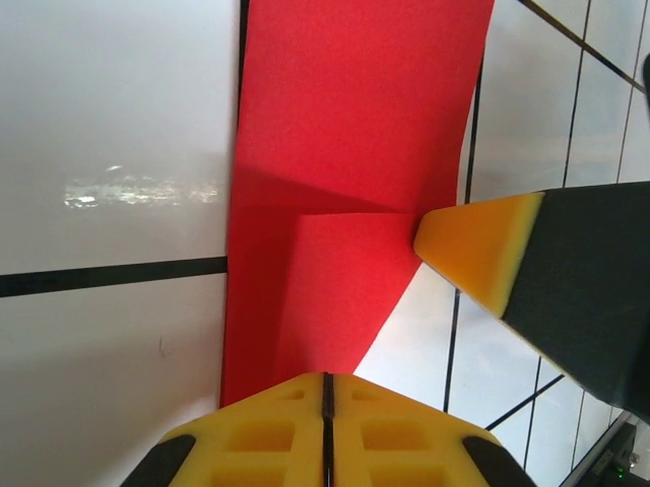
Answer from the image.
Based on this photo, what's the distance between pixel <112, 247> and pixel <207, 279> in cm? Round it.
Around 2 centimetres
From the camera, how far is pixel <506, 345> in cm? Round it.
Around 20 centimetres
Pixel <112, 247> or pixel <583, 85>: which one is farther away from the camera?
Pixel <583, 85>
Which of these is closer to the viewer: pixel <535, 379> or pixel <402, 335>?
Pixel <402, 335>
Is it pixel <612, 159> or pixel <207, 279> that's closer to the camera?
Pixel <207, 279>
How distant is pixel <612, 159> from pixel <535, 379> in cm? Round it.
Around 16 centimetres
For the log: distance between pixel <583, 85> and pixel <402, 335> in cm? Round it.
Around 18 centimetres
